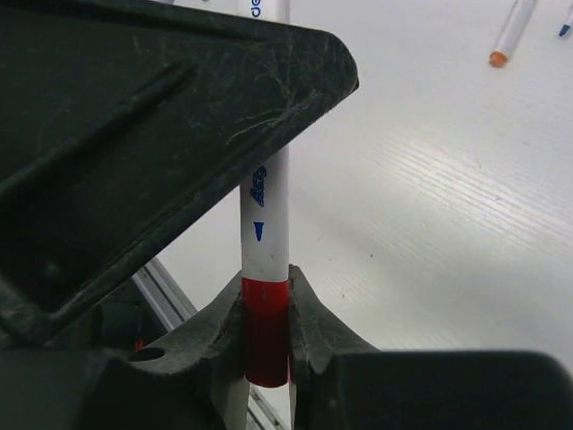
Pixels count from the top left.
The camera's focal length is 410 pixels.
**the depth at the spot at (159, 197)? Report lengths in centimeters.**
about 7.9 cm

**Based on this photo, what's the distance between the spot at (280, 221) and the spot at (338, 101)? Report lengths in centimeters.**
about 3.2 cm

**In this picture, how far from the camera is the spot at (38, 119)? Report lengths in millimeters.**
about 74 mm

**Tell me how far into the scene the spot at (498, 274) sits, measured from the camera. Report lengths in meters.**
about 0.284 m

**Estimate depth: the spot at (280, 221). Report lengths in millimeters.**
about 102 mm

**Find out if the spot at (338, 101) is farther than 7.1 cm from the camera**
yes

